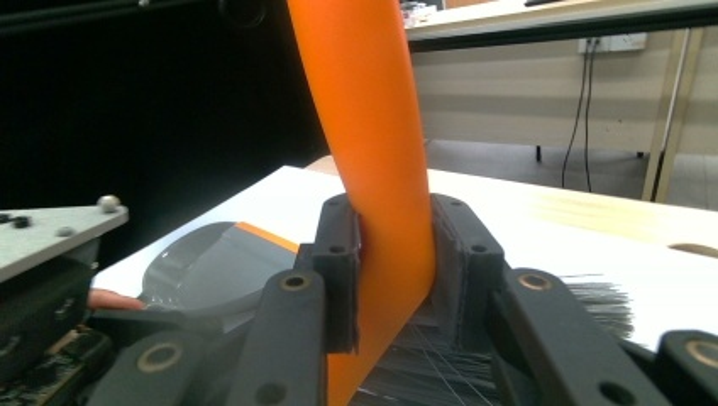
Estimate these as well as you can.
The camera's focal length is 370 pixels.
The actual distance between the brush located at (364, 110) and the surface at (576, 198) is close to 41.8 centimetres.
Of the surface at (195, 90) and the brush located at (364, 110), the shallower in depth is the brush located at (364, 110).
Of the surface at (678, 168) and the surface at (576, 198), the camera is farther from the surface at (678, 168).
